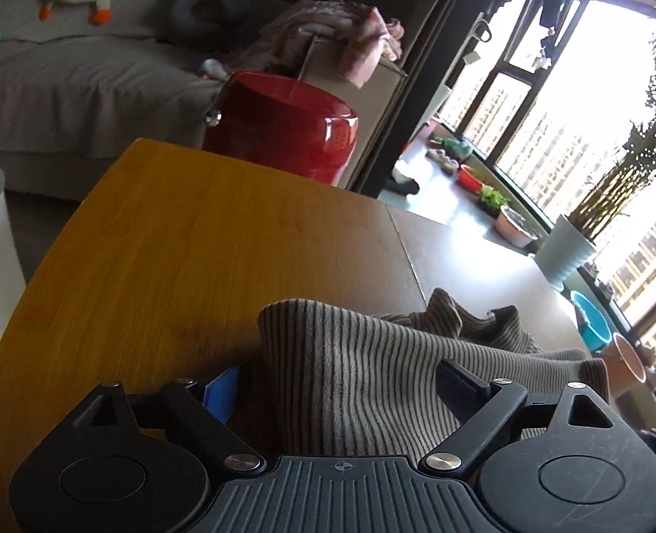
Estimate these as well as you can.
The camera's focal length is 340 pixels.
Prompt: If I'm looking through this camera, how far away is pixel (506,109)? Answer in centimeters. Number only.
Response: 268.9

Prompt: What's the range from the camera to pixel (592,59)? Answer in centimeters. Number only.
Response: 169.5

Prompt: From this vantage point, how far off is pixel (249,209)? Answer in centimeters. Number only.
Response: 26.4

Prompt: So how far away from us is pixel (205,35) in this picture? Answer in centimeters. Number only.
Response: 96.3

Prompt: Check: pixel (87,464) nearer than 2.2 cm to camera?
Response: No.

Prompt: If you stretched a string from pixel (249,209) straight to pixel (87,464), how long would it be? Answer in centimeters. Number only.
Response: 23.3

